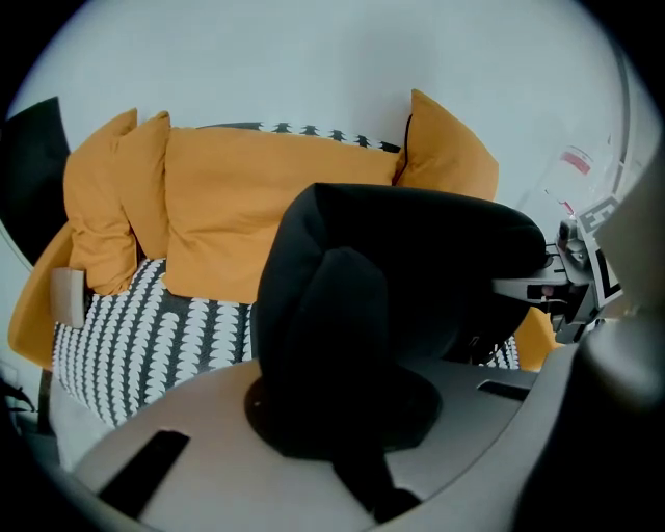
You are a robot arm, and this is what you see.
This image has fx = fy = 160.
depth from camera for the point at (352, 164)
0.264 metres, roughly.
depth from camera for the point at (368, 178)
0.281 metres, roughly.
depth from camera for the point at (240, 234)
0.253 metres, roughly.
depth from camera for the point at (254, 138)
0.216 metres, roughly.
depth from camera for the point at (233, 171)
0.214 metres, roughly.
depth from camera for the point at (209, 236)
0.235 metres, roughly.
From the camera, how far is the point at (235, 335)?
The point at (235, 335) sits about 0.250 metres away.
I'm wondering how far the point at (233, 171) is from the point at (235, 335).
Best guess: 0.290 metres.
